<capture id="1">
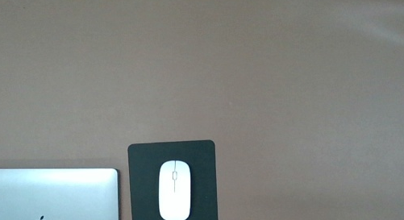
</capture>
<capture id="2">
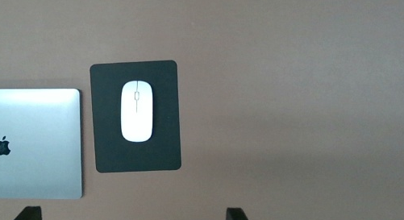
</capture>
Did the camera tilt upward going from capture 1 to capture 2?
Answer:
No.
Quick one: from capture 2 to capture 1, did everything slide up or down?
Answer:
Down.
